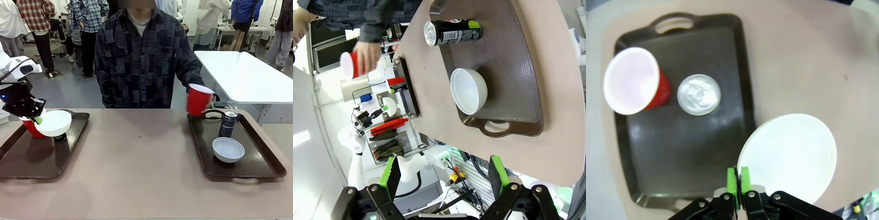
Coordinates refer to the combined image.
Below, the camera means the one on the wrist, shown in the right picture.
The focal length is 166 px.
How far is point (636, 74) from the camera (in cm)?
21.6
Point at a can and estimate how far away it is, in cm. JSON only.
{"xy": [699, 94], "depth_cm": 21.8}
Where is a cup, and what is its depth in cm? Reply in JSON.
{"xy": [634, 82], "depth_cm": 21.7}
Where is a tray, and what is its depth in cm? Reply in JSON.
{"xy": [691, 152], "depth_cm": 31.6}
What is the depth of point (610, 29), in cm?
29.4
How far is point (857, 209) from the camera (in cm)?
42.9
